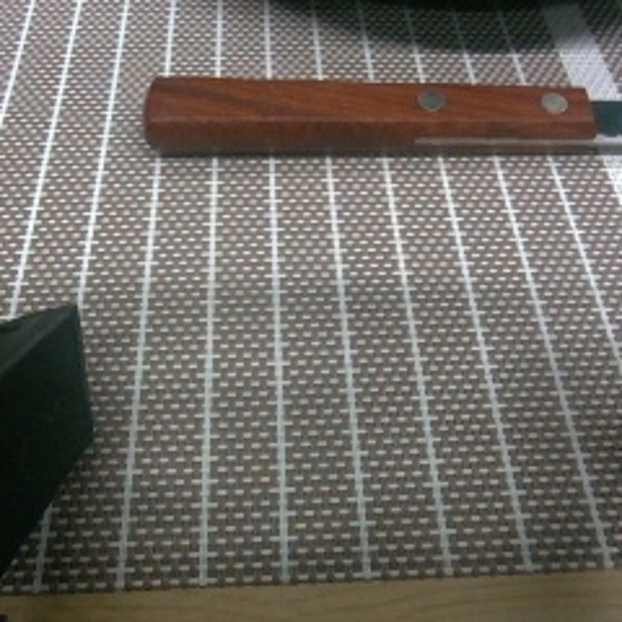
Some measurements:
Operator: Image question: is the placemat at [366, 317] up or down from the reddish-brown handle?
Robot: down
Operator: Along the horizontal axis of the image, is the reddish-brown handle left or right of the placemat at [366, 317]?
Robot: left
Operator: Is the reddish-brown handle too wide to fit in the gripper, which opens to 3 cm?
Robot: No.
